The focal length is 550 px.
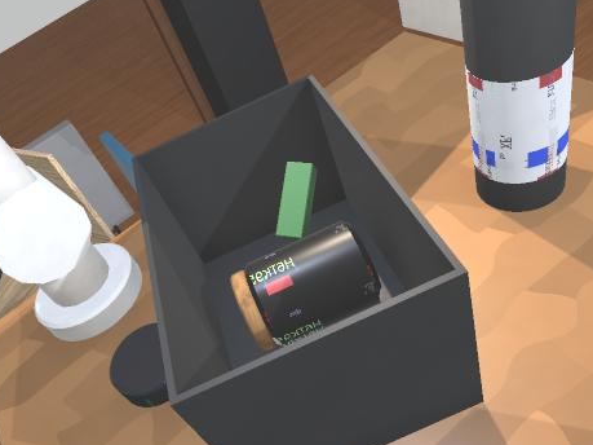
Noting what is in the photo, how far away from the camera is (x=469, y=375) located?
41.6 cm

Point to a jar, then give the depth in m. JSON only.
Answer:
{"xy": [306, 286], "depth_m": 0.486}

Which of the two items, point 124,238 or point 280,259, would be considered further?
point 124,238

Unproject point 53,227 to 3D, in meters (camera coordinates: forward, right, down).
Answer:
(0.554, -0.249, 0.005)

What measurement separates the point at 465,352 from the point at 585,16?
2.29 metres

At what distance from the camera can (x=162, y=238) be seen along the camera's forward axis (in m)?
0.50

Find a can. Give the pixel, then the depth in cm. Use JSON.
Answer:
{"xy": [140, 368], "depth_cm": 53.4}

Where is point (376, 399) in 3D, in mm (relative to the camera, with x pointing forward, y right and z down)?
(397, 58, 129)

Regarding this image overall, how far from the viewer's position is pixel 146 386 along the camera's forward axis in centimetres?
51.6

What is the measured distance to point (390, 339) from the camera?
0.36m

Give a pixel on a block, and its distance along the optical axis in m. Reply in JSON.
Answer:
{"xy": [296, 201], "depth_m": 0.536}

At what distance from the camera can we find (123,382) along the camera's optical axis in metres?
0.53

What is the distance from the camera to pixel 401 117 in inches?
29.65

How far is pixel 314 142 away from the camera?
605 millimetres

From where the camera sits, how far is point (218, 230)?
63.7 centimetres

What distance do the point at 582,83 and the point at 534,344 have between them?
14.83 inches

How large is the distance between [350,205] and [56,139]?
1.58 m

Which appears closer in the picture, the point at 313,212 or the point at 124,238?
the point at 313,212

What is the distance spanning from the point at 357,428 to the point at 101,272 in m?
0.37
